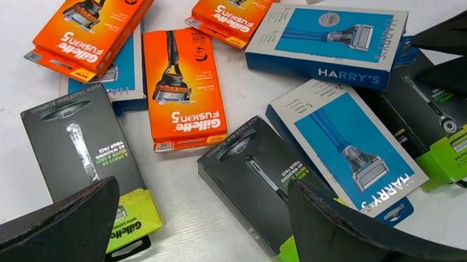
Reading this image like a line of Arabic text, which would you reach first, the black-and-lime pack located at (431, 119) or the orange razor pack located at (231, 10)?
the black-and-lime pack
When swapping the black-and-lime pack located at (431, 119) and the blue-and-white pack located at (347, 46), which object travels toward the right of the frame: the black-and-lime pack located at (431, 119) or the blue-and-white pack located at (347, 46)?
the blue-and-white pack
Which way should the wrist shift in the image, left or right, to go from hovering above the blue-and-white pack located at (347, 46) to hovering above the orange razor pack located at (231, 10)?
left
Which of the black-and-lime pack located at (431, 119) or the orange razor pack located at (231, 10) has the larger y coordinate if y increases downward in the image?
the black-and-lime pack
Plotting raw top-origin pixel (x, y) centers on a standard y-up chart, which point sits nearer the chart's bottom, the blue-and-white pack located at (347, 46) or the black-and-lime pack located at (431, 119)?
the blue-and-white pack
